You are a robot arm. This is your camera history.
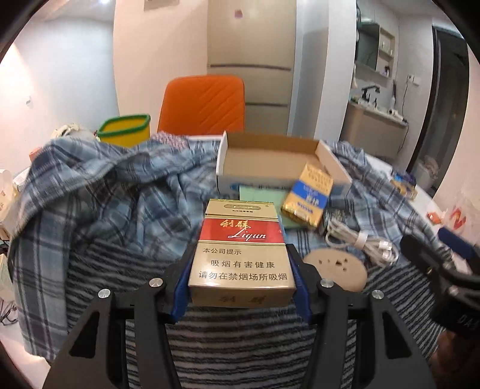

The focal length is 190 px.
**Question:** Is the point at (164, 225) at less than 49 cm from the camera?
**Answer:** yes

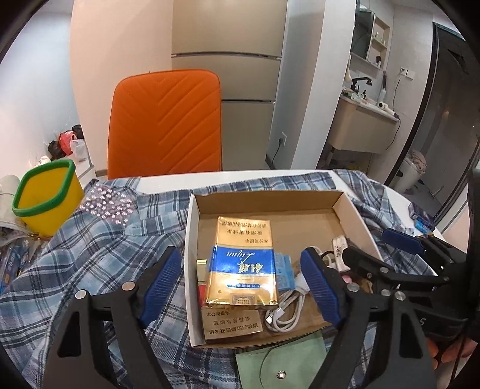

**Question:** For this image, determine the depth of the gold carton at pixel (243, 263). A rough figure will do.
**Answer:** Around 14 cm.

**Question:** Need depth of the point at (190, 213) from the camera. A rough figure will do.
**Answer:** It's about 21 cm away.

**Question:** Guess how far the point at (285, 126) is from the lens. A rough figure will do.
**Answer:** Approximately 127 cm.

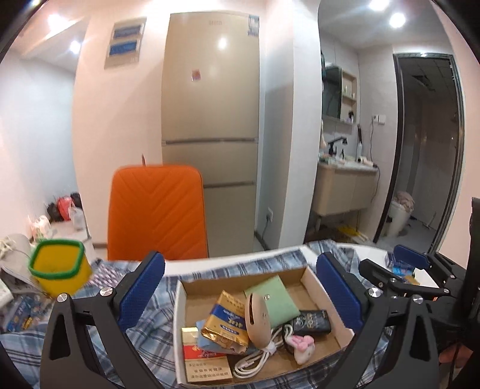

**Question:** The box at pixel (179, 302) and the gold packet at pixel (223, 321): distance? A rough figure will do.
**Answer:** approx 9 cm

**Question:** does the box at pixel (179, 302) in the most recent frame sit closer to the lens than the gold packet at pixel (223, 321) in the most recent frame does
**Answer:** no

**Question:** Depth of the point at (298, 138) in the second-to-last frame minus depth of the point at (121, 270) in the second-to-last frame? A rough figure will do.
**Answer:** 96 cm more distance.

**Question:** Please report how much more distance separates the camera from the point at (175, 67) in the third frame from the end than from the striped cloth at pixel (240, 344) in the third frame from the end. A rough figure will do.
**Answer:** Something like 107 cm.

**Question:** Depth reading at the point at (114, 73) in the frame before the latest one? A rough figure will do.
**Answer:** Estimated at 85 cm.

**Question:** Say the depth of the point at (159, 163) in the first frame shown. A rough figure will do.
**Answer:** It's roughly 31 cm from the lens.

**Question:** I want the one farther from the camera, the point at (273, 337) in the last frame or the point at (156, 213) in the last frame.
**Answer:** That's the point at (156, 213) in the last frame.

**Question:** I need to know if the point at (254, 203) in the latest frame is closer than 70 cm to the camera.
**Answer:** no

